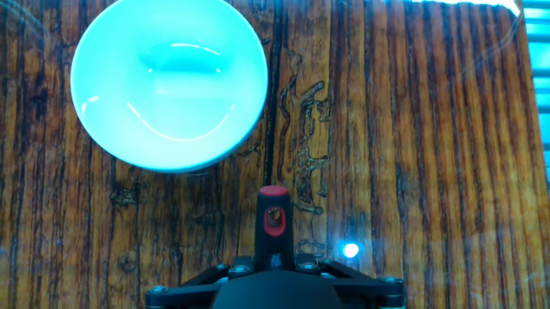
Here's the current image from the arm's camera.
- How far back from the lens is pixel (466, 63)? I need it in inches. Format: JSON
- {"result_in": 16.3}
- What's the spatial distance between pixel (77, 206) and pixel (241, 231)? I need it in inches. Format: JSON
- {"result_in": 6.0}
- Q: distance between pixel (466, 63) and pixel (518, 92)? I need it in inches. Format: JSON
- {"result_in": 2.5}
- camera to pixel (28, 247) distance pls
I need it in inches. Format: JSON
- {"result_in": 13.8}
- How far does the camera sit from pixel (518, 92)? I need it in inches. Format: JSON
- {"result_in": 16.2}
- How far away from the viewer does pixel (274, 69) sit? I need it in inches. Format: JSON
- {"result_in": 15.6}
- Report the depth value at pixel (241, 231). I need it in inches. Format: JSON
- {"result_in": 14.5}
